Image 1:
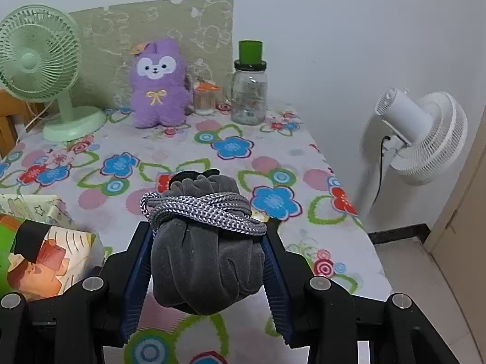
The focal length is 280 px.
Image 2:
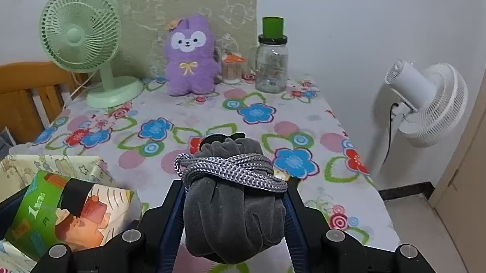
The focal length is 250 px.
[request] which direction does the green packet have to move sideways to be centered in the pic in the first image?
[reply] right
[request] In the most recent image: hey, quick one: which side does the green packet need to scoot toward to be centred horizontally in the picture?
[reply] right
